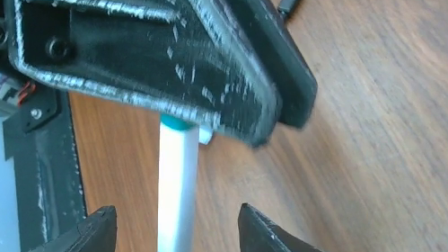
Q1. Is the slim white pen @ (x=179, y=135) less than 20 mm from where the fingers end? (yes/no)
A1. No.

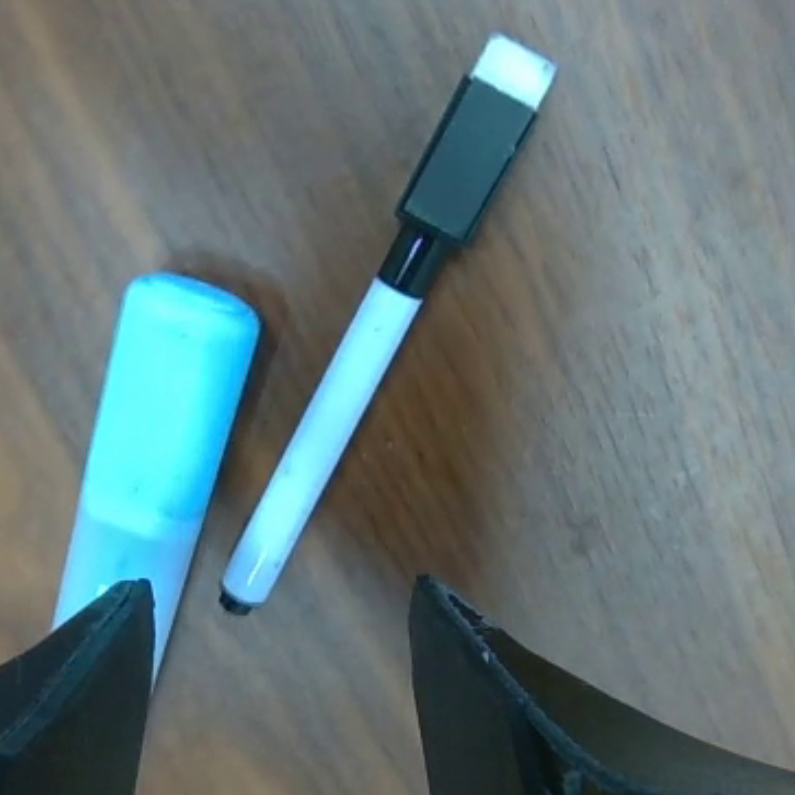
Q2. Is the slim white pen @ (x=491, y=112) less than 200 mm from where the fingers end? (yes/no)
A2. Yes.

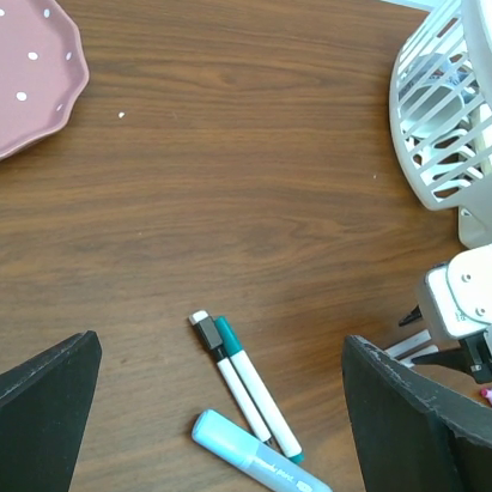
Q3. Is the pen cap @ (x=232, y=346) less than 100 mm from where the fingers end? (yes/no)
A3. No.

